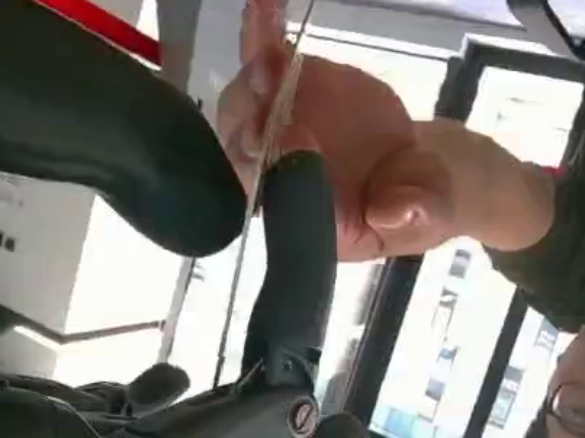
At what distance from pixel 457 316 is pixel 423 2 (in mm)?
1627

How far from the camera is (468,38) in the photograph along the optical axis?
3259mm

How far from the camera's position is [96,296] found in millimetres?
3272

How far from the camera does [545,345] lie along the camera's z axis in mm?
3286

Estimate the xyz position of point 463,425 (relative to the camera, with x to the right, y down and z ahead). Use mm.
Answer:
(928, 1130, 3393)

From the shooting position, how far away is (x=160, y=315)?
386.9cm

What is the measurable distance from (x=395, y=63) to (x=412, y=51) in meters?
0.17

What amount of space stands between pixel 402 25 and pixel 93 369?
2483mm

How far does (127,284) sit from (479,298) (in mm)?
1939

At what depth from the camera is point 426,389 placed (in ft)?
11.40

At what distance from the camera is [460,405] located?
3406mm

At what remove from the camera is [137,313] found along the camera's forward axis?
11.921 ft

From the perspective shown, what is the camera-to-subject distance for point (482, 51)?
340.0 centimetres

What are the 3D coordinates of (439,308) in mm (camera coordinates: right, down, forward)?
(800, 496, 3477)
